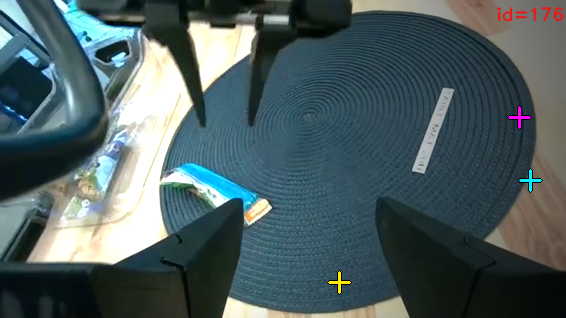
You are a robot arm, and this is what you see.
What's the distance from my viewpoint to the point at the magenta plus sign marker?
Roughly 23.0 centimetres.
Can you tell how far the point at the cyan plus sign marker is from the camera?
Around 20.2 centimetres.
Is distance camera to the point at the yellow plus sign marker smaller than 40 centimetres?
Yep.
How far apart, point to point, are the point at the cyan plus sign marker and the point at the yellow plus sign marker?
The distance is about 15.4 centimetres.
